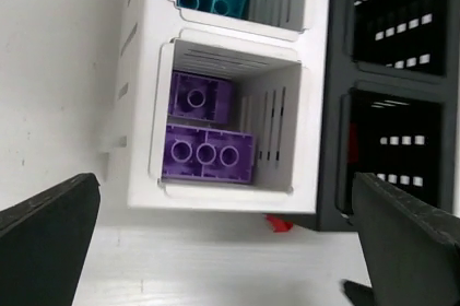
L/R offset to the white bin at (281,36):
1.2 inches right
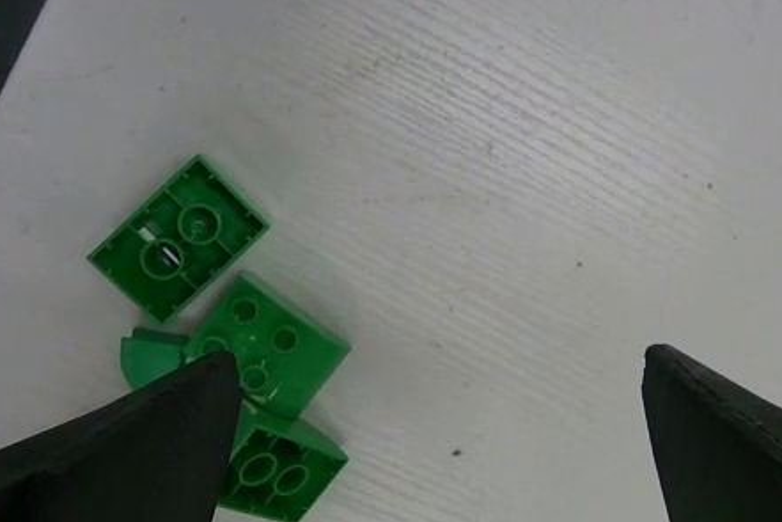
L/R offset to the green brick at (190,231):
3.2 inches left
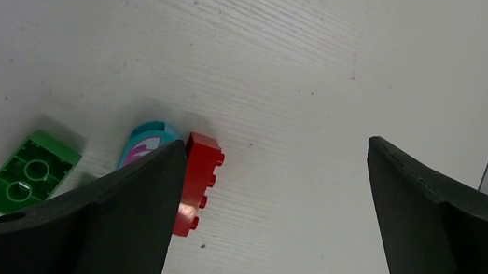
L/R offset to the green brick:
5.8 inches left
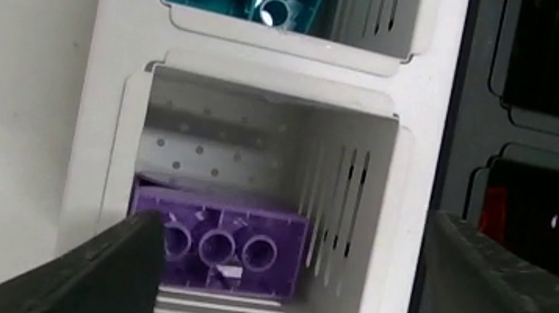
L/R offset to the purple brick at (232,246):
0.9 inches left
